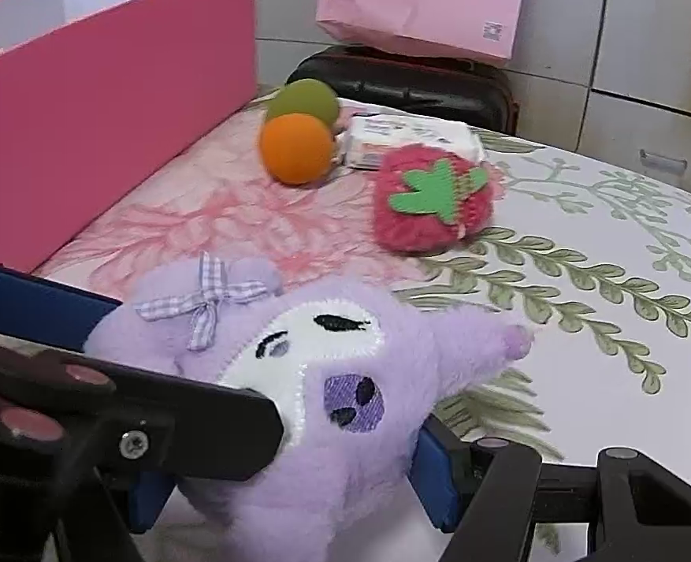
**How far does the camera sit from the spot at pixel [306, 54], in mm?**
Around 1079 mm.

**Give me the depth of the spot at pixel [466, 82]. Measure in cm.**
85.9 cm, roughly.

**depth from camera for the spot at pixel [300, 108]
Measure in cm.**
Roughly 35.6 cm from the viewpoint.

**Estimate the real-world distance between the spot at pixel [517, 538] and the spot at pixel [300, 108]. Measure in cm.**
Roughly 32.3 cm.

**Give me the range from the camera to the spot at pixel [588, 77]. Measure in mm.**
Somewhere near 952 mm.

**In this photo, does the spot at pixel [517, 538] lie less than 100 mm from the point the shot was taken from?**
yes

